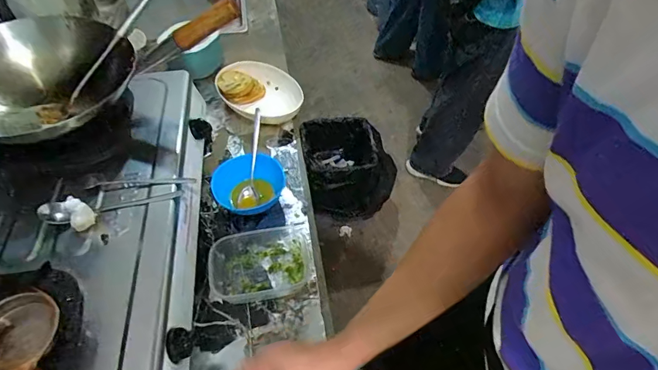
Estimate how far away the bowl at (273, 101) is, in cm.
91.7
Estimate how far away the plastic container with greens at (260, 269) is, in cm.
66.1
